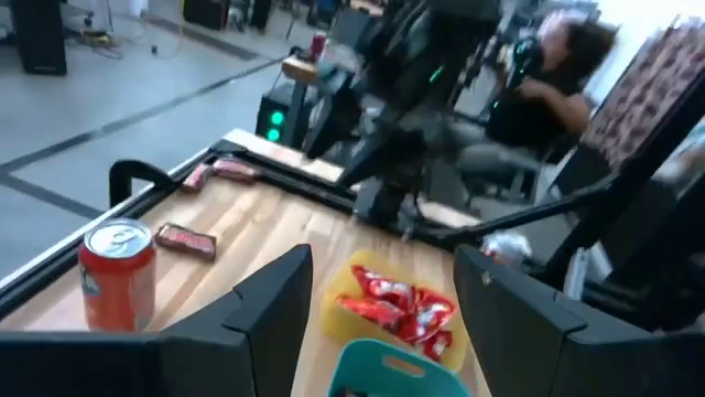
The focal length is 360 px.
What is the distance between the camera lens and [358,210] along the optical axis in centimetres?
71.2

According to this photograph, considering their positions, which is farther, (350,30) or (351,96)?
(351,96)

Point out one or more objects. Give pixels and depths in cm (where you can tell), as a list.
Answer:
- red can (117, 276): 33.2 cm
- person (551, 66)
- loose brown bar (184, 237): 51.2 cm

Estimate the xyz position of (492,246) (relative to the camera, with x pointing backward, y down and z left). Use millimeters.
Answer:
(-574, 72, -222)

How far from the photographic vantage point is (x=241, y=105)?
10.925 feet

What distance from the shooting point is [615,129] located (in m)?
3.169

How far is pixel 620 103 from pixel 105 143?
417.4 cm

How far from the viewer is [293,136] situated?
7.179 feet

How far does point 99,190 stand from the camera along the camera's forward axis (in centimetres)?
181.5

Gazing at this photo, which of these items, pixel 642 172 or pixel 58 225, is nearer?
pixel 642 172

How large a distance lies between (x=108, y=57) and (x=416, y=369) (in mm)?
4011

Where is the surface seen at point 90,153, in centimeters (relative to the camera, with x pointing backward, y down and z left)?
(-204.6, -27.6, 152.8)

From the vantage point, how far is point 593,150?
3297mm

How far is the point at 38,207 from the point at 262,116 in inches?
48.46

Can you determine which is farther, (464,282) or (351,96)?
(351,96)

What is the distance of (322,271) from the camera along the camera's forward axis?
57.0cm

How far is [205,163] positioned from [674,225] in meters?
2.459

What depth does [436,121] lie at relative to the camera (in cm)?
27.7
